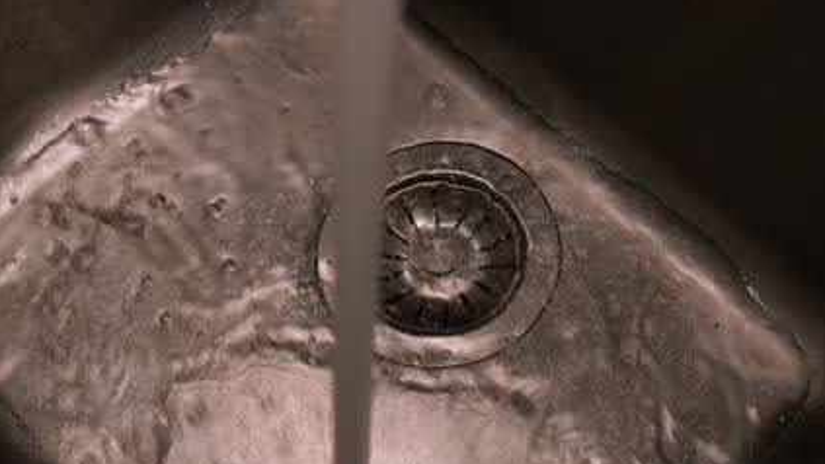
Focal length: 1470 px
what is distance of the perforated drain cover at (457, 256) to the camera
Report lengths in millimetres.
679
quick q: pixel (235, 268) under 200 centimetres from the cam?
Yes.
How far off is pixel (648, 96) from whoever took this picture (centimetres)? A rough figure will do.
66
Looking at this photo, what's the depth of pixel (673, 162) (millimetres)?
672
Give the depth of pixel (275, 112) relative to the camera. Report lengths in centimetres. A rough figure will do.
71
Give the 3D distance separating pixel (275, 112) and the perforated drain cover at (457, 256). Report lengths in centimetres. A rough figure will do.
11
